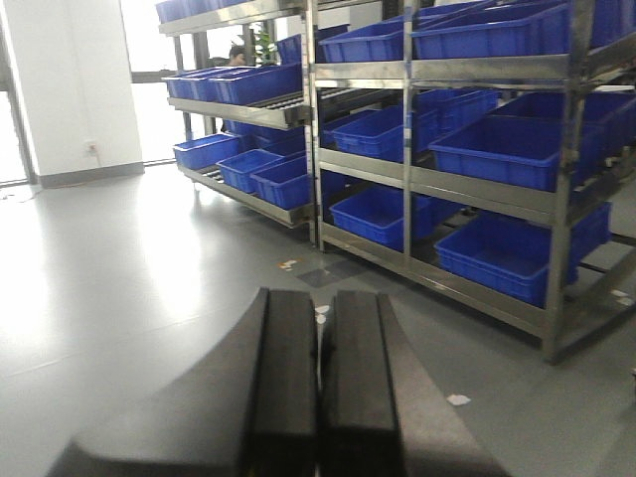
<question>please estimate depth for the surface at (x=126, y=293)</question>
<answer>~7.3 ft.</answer>
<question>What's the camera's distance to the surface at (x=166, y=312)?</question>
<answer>~6.7 ft.</answer>
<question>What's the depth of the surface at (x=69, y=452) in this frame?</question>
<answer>~0.2 ft.</answer>
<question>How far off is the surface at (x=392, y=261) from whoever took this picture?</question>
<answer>~6.9 ft.</answer>
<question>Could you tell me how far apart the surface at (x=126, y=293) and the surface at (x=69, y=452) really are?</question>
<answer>~7.6 ft.</answer>
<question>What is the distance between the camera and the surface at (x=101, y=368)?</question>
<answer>~5.5 ft.</answer>
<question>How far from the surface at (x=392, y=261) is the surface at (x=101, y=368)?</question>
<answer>~3.9 ft.</answer>
